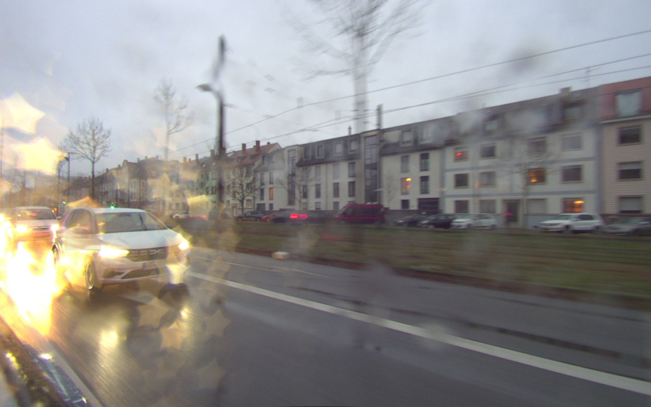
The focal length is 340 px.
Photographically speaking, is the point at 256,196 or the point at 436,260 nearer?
the point at 436,260

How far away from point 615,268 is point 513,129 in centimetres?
3387

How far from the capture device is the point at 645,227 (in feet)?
70.4

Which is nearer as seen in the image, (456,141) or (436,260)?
(436,260)

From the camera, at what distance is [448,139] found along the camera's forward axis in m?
40.8

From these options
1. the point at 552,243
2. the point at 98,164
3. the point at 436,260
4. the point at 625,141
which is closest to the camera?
the point at 436,260

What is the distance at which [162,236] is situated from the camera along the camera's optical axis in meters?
7.51

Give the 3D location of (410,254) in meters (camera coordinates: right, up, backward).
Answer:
(2.52, -1.43, -9.45)

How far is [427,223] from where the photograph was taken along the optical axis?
98.8 feet

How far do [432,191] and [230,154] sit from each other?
2414 centimetres

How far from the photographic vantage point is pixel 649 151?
28.6 meters

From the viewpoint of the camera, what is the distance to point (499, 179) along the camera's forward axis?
3631 cm

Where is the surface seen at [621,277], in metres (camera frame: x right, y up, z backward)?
(5.59, -1.35, -6.28)

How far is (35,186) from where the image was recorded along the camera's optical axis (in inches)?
1749

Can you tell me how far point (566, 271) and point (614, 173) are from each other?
31.9m

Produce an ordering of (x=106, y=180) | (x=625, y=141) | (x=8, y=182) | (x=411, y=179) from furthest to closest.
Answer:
(x=106, y=180) > (x=8, y=182) > (x=411, y=179) > (x=625, y=141)

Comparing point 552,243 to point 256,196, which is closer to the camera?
point 552,243

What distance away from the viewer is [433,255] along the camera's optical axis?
939 centimetres

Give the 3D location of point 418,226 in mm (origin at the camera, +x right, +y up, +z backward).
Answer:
(8957, -2159, -30940)

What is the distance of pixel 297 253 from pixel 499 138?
3434 centimetres

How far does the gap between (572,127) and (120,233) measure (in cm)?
3853

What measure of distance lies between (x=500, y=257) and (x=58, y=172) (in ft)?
139

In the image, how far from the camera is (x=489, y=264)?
7480mm
